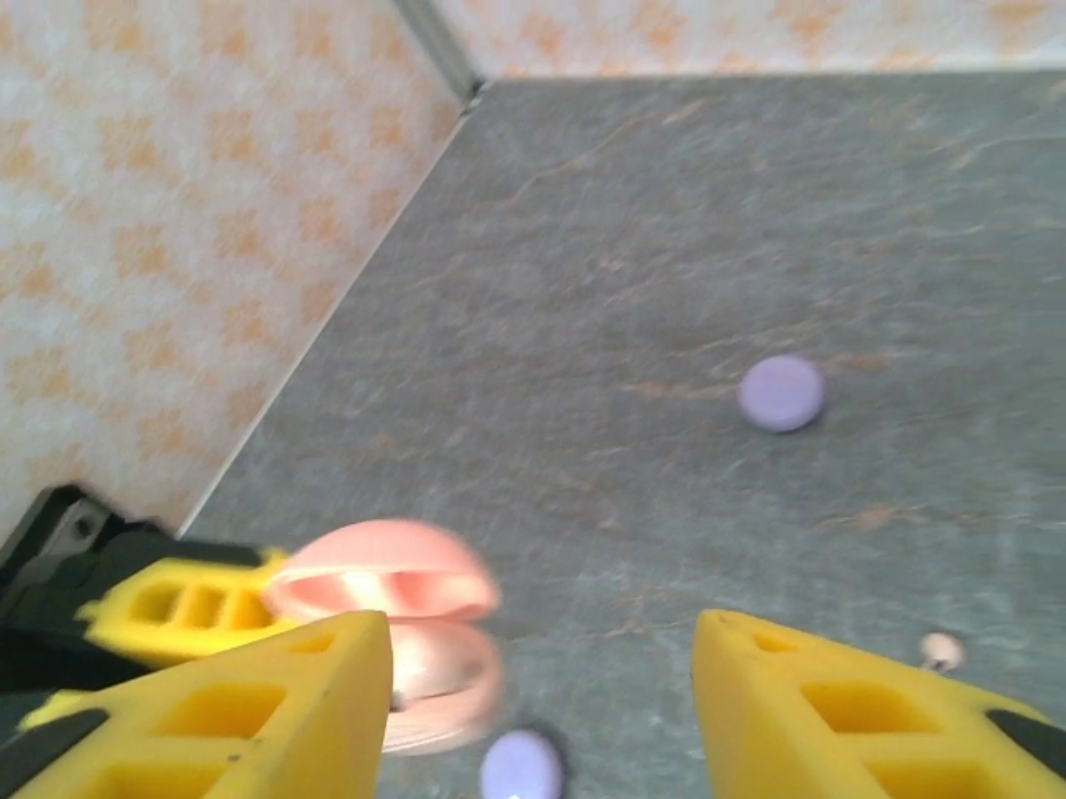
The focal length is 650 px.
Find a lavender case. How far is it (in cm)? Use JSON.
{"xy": [782, 395], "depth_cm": 39.7}
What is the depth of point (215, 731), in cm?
7.2
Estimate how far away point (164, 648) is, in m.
0.14
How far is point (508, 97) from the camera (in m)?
0.74
